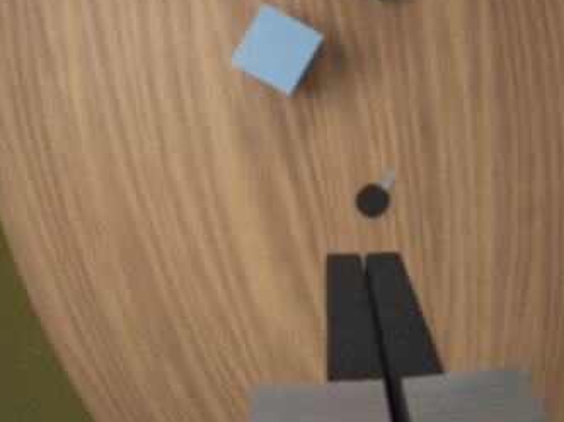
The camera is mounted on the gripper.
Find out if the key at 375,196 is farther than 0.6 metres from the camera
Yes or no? no
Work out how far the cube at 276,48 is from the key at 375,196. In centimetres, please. 14.2 centimetres
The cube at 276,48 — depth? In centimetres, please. 25.1 centimetres
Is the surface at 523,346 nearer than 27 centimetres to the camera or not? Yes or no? no
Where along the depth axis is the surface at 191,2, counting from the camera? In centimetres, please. 28.4 centimetres
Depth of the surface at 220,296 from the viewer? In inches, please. 14.6 inches
